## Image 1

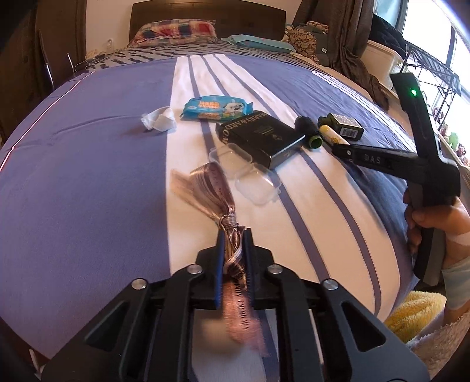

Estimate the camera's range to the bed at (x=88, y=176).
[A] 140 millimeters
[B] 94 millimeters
A
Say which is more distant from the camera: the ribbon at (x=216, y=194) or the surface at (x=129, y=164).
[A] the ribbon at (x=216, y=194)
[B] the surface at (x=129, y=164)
B
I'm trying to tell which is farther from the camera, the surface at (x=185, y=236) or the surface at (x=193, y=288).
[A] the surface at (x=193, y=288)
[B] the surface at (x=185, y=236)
B
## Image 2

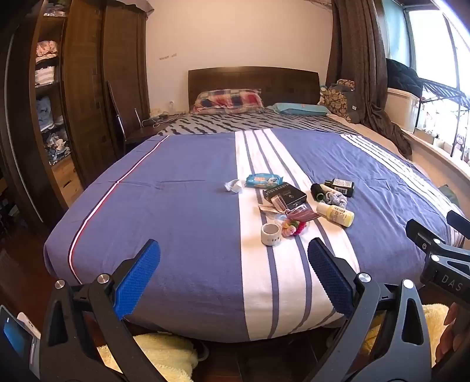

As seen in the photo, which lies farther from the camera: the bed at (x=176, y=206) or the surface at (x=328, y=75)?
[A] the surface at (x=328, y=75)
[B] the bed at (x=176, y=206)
A
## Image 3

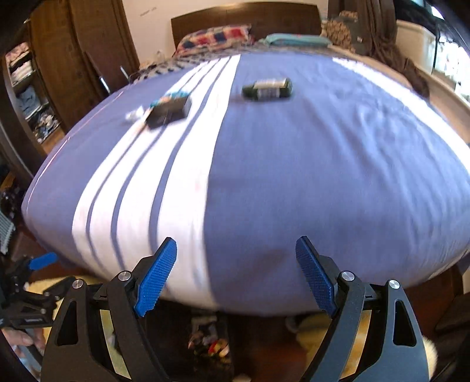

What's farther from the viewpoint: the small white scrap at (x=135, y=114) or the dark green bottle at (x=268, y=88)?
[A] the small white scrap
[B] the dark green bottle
A
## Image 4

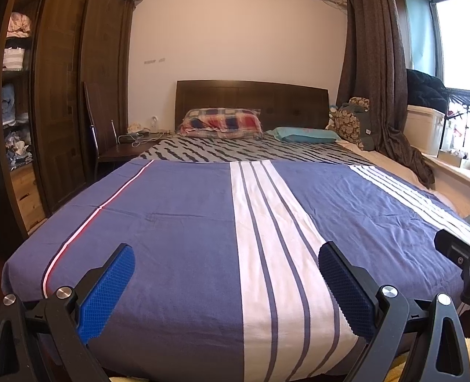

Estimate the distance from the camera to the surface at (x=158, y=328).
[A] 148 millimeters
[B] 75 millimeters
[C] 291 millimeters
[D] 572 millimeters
C
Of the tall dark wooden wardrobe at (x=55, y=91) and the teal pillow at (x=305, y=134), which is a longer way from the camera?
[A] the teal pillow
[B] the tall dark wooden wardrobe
A
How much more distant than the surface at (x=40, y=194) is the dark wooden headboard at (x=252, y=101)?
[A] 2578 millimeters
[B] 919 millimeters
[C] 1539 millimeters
B
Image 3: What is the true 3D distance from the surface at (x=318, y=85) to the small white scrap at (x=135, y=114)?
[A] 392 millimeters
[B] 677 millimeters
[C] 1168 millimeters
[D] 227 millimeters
A
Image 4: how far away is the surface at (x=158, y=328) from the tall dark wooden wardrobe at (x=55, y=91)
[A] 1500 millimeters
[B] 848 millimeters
A
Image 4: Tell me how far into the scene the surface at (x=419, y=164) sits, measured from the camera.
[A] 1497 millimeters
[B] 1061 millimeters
B
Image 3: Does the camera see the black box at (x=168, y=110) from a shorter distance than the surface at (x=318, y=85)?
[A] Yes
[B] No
A
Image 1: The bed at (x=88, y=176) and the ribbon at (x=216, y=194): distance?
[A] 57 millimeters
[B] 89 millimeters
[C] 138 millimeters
C
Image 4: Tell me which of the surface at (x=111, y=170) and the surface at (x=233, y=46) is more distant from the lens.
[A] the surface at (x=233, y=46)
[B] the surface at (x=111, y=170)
A
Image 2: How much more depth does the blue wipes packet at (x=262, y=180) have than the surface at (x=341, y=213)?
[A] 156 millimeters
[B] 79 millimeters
A
